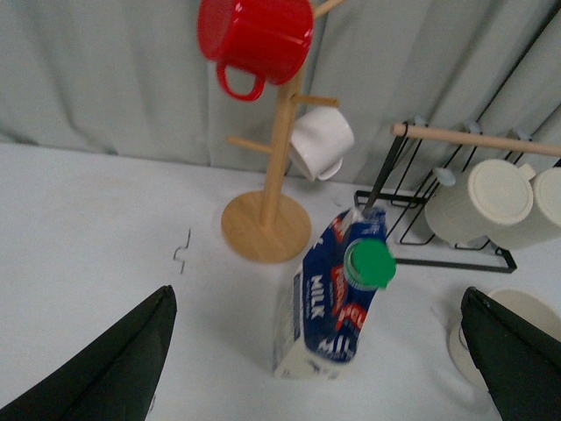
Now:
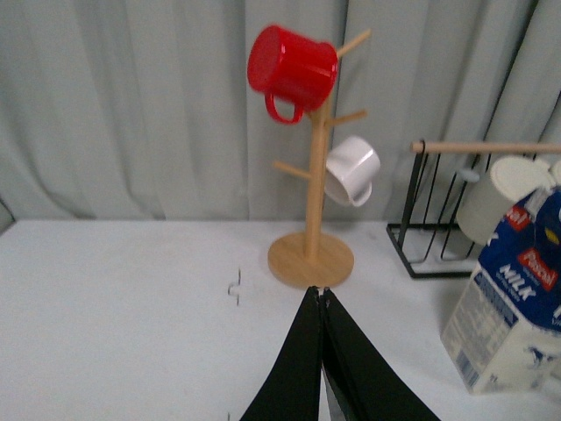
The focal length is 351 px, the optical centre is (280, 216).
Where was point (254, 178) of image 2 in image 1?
[215, 129]
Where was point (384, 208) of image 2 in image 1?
[357, 173]
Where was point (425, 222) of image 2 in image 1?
[397, 194]
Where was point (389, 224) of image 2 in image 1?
[358, 192]
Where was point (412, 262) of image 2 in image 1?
hidden
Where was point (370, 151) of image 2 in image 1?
[344, 127]
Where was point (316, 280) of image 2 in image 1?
[266, 255]
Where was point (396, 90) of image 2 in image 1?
[390, 54]
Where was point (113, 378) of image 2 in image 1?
[41, 346]
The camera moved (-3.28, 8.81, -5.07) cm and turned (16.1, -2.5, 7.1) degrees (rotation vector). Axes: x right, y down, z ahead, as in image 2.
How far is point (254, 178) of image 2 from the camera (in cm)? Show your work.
In image 1: (215, 129)
Lens distortion: small
With the camera's turn undone = (215, 129) rotated by (-16.1, 2.5, -7.1) degrees = (228, 237)
Shift in y = 237 - 178 = 59 px
Pixels from centre = 237 - 216 = 21 px
Depth = (focal length × move down - pixels from centre × move ahead) / shift = (351 × 8.81 - 21 × (-5.07)) / 59 = (3092.31 - (-106.47)) / 59 = 3198.78 / 59 = 54.2 cm
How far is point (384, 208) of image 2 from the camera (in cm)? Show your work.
In image 1: (357, 173)
Lens distortion: small
With the camera's turn undone = (357, 173) rotated by (-16.1, 2.5, -7.1) degrees = (374, 262)
Shift in y = 262 - 208 = 54 px
Pixels from centre = 262 - 216 = 46 px
Depth = (focal length × move down - pixels from centre × move ahead) / shift = (351 × 8.81 - 46 × (-5.07)) / 54 = (3092.31 - (-233.22)) / 54 = 3325.53 / 54 = 61.6 cm
